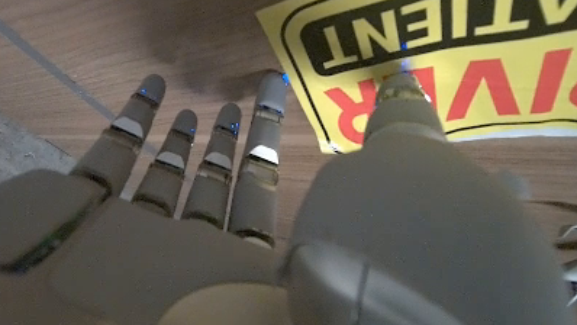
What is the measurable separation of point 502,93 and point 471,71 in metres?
0.02

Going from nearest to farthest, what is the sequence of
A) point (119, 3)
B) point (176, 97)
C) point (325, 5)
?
point (325, 5)
point (119, 3)
point (176, 97)

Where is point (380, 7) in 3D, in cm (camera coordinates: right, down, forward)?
(3.3, -5.3, 12.6)

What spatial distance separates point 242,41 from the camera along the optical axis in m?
0.16

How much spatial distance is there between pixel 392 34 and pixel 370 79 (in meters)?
0.03

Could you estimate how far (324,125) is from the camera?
194 mm

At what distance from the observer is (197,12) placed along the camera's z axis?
0.488 ft

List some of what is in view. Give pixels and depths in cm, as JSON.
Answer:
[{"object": "sticker", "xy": [512, 34], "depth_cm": 12.7}]

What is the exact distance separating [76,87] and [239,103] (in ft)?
0.51

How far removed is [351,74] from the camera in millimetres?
157

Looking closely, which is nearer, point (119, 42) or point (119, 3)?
point (119, 3)

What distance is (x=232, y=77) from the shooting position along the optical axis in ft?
0.61

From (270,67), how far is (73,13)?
0.399 feet

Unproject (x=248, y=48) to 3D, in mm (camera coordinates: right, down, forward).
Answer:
(-22, -55, 163)

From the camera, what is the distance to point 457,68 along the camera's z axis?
0.470 ft

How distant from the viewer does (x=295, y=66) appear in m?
0.16

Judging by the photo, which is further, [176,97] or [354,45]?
[176,97]

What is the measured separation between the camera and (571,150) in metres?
0.18
